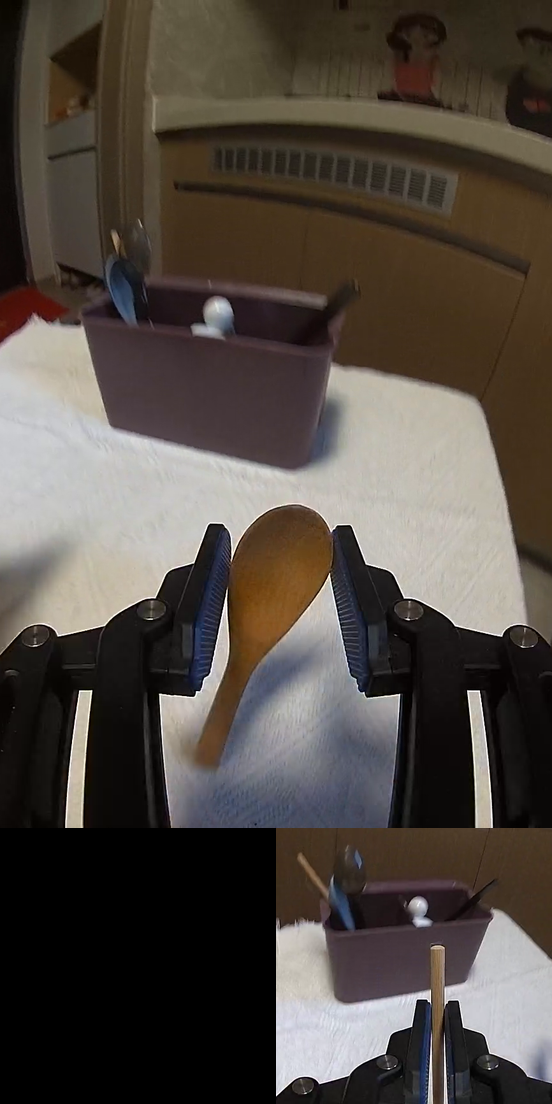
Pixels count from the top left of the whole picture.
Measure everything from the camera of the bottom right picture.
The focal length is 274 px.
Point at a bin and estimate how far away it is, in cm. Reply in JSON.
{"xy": [405, 956], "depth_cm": 28.7}
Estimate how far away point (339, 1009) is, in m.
0.29
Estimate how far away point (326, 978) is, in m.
0.32
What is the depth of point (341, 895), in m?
0.26
